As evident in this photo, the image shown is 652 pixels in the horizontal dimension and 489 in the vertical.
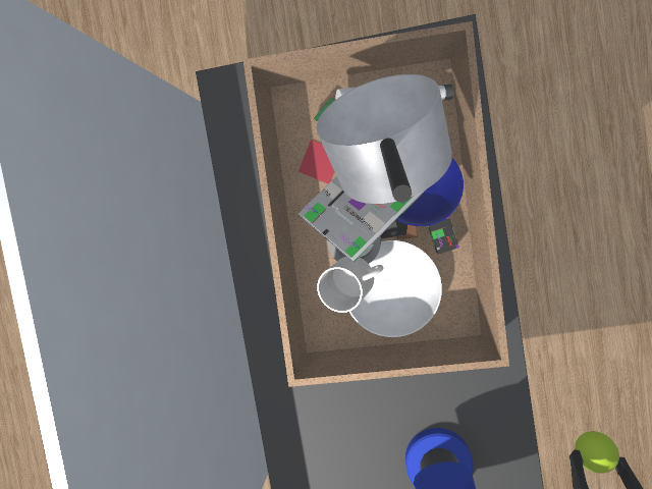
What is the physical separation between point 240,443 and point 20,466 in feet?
5.127

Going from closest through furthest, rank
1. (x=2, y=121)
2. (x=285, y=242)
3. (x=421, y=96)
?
(x=2, y=121), (x=421, y=96), (x=285, y=242)

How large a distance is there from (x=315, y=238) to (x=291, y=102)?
0.958 feet

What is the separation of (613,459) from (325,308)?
2.000 ft

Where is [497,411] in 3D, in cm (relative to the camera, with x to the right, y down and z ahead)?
(36.6, 35.5, 106.2)

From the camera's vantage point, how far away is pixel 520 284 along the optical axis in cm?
192.8

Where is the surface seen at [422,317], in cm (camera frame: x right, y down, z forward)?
(19.8, 15.0, 102.4)

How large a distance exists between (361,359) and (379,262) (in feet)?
0.670

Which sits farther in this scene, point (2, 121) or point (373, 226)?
point (373, 226)

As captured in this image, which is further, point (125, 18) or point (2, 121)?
point (125, 18)

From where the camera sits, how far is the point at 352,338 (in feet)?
3.532

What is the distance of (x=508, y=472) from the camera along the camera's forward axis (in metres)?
1.070

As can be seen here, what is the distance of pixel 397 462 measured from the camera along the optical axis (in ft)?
3.584

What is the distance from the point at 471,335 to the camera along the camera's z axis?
105.1cm

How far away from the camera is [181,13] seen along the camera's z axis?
77.52 inches

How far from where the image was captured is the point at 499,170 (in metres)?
1.900

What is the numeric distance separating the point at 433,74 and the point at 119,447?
87.6 centimetres

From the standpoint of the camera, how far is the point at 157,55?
1992 mm

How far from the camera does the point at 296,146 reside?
1.054 metres

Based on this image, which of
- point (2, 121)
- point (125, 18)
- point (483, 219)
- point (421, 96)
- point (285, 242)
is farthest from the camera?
point (125, 18)

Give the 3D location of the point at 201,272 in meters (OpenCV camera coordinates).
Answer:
(-0.291, 0.065, 1.161)

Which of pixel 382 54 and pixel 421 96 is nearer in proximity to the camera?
pixel 421 96

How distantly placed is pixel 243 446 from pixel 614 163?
163.5 centimetres
